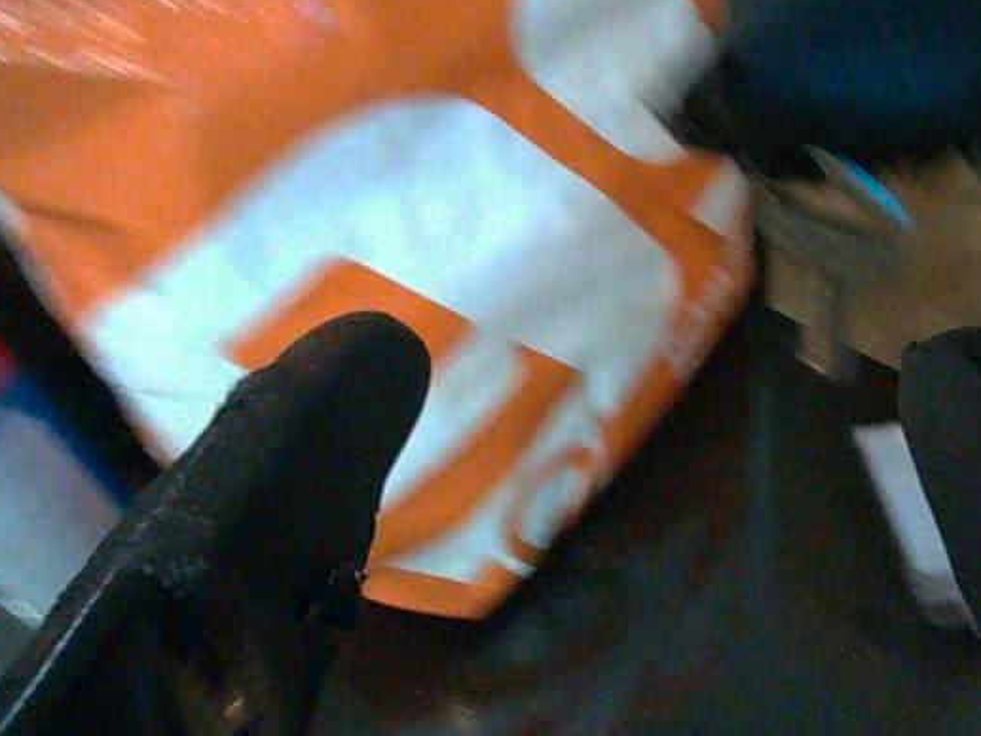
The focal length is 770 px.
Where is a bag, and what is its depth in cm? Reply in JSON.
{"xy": [357, 126], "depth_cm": 24.7}
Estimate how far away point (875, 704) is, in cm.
29.1
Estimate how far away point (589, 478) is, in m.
0.377
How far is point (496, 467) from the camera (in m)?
0.332
